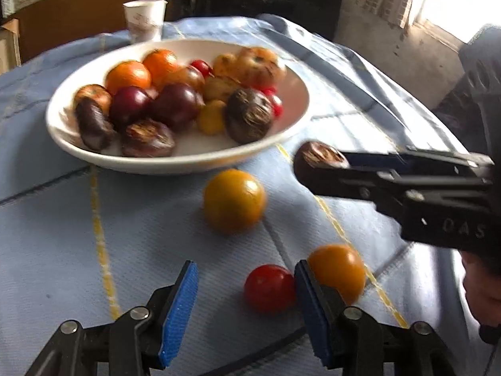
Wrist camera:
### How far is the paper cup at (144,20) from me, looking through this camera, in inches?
The paper cup at (144,20) has a depth from the camera of 12 in.

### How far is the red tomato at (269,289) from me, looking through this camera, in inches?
The red tomato at (269,289) has a depth from the camera of 4 in.

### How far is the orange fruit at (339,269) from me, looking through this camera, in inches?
The orange fruit at (339,269) has a depth from the camera of 4 in.

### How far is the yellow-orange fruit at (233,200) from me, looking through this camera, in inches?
The yellow-orange fruit at (233,200) has a depth from the camera of 5 in.

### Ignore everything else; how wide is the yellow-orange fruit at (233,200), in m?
In reality, the yellow-orange fruit at (233,200) is 0.04 m wide.

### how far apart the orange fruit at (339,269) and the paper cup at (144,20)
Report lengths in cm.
The distance from the orange fruit at (339,269) to the paper cup at (144,20) is 44 cm.

